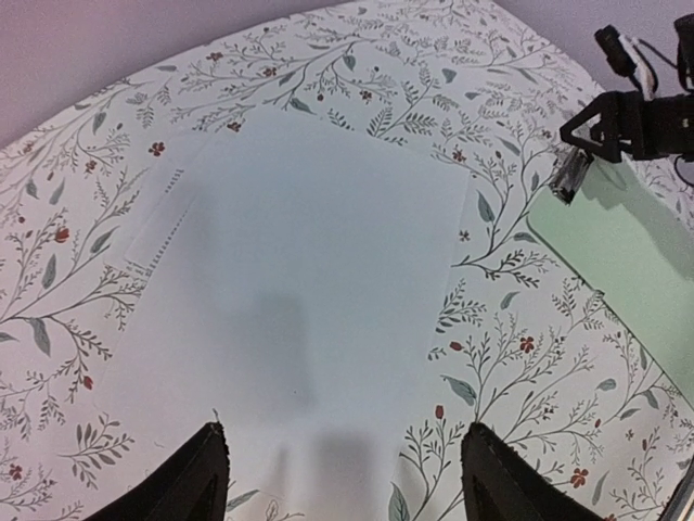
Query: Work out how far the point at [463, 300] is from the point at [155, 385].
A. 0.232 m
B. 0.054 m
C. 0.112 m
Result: A
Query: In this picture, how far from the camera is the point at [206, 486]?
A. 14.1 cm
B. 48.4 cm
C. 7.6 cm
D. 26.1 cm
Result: C
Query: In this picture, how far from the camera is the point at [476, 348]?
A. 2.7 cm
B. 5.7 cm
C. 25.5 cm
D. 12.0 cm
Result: C
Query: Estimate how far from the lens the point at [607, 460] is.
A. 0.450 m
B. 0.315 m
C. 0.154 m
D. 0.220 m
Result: D
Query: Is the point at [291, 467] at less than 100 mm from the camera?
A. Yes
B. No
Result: B
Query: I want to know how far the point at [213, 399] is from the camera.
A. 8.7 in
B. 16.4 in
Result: A
